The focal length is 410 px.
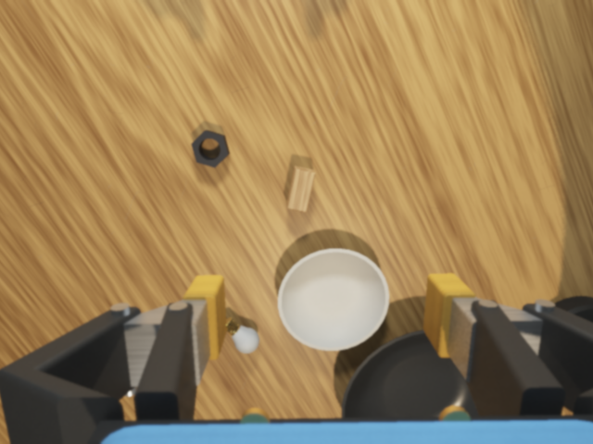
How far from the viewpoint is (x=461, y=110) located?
0.332 metres

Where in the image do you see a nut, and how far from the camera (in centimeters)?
(201, 154), 32.2 centimeters

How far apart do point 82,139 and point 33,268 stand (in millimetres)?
123

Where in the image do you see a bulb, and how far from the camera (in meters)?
[243,337], 0.356 meters

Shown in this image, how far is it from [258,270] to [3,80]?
9.72 inches

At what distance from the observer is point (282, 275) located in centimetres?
36.3

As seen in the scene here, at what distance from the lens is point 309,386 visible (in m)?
0.394

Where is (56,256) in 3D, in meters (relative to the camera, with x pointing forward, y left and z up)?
(0.350, 0.205, -0.030)

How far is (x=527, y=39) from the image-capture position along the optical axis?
319 mm

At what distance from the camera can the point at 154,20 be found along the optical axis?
30.5cm

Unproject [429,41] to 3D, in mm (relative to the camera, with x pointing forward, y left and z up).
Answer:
(317, -104, 141)

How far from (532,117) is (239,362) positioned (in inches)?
13.20

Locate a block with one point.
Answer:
[300,189]

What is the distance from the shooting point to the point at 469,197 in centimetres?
35.1

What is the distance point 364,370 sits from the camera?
37.1 centimetres

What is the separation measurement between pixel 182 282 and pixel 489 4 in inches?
13.27

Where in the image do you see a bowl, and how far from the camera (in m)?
(333, 300), 0.367 m

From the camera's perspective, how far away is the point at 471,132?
337 millimetres
